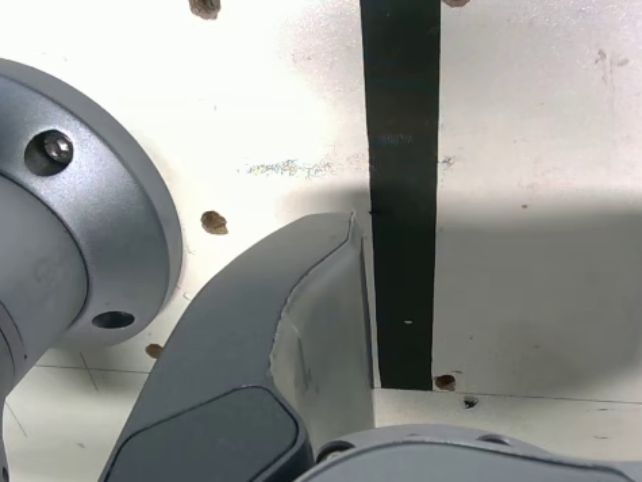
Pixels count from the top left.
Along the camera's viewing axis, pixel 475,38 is 13 centimeters out.
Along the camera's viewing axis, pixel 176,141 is 17 centimeters out.
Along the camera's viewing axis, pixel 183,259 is 19 centimeters out.
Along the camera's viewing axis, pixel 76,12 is 15 centimeters out.
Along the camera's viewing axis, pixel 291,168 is 16 centimeters out.
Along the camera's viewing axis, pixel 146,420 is 7 centimeters out.
